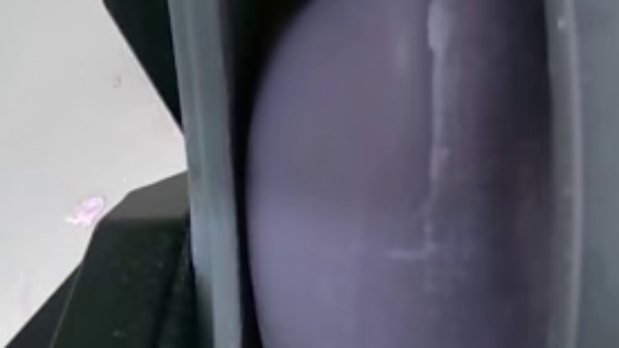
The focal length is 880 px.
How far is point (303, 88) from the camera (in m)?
0.060
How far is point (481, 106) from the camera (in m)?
0.054
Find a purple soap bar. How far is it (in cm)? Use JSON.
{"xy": [398, 162], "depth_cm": 5.5}
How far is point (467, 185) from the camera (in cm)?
5.5
